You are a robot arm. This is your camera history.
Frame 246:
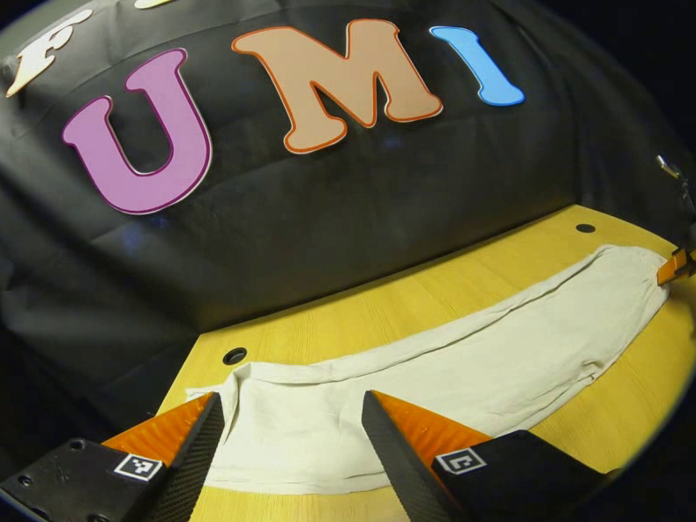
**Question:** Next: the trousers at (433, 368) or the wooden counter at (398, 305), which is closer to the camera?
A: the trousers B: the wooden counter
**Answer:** A: the trousers

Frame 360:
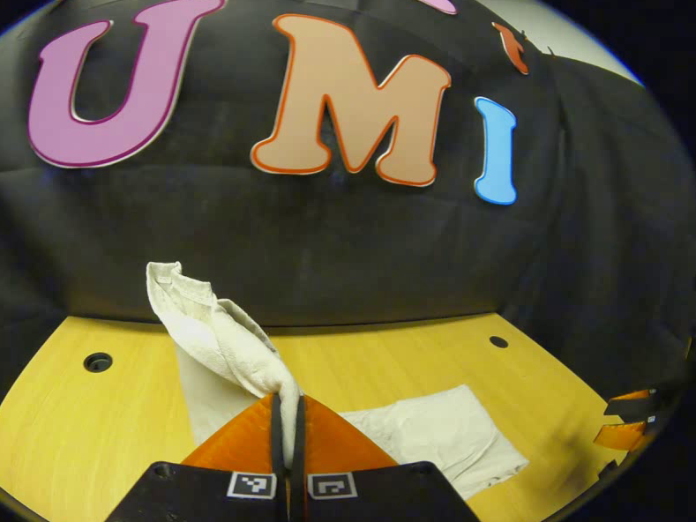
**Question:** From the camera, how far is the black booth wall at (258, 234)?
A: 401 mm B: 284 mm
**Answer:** A: 401 mm

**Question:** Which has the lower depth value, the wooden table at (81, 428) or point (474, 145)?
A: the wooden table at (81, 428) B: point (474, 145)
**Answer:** A: the wooden table at (81, 428)

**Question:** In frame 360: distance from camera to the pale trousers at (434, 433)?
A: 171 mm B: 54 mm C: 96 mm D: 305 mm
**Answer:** D: 305 mm

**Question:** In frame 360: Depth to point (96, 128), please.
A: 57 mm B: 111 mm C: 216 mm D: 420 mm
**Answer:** C: 216 mm

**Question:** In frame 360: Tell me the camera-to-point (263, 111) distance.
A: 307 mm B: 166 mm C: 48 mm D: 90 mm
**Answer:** A: 307 mm

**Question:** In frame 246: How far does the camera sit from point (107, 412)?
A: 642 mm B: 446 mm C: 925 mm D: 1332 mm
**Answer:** B: 446 mm

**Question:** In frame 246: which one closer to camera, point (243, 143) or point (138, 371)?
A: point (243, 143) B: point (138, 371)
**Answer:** A: point (243, 143)

